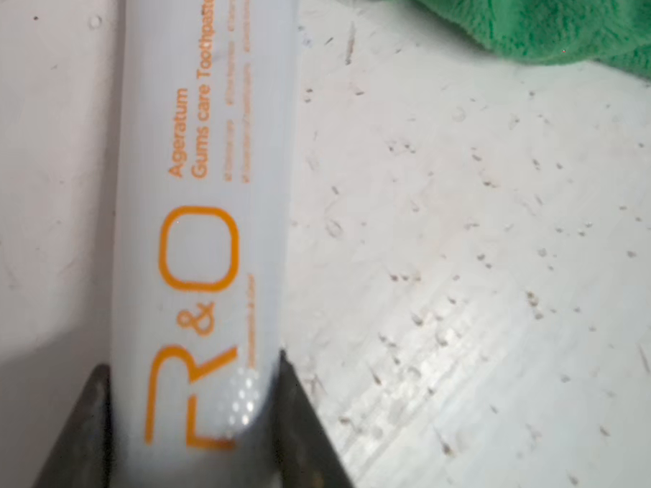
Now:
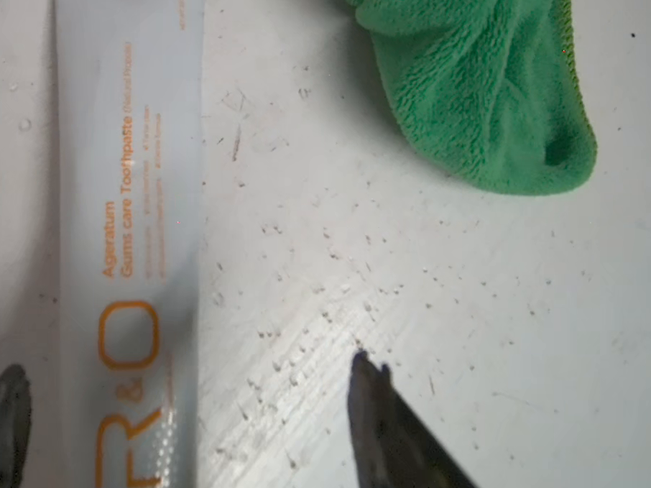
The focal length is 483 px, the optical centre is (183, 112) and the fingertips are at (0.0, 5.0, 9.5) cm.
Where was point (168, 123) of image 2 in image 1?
[259, 5]
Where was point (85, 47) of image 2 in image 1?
out of view
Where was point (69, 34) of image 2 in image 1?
out of view
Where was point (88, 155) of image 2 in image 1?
[159, 41]
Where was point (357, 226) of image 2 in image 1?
[519, 147]
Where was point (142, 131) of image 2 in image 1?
[226, 11]
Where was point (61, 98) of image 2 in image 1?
out of view
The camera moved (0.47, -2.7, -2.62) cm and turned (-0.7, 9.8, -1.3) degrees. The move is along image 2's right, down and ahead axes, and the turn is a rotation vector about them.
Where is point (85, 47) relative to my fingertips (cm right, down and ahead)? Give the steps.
In image 1: out of view, so can't triangulate
Depth ≈ 14.6 cm
Right of the camera ≈ -2.9 cm
Down from the camera ≈ -1.8 cm
From the fingertips = (right, down, depth) - fingertips = (-2.9, -1.8, 14.6) - (0.0, 5.0, 9.5) = (-2.9, -6.8, 5.1) cm
Between the fingers? no
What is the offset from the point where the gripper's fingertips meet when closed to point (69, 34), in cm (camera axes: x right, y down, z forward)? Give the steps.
In image 1: out of view, so can't triangulate
Depth ≈ 14.7 cm
Right of the camera ≈ -3.5 cm
Down from the camera ≈ -2.2 cm
From the fingertips = (right, down, depth) - fingertips = (-3.5, -2.2, 14.7) - (0.0, 5.0, 9.5) = (-3.5, -7.2, 5.2) cm
Between the fingers? no
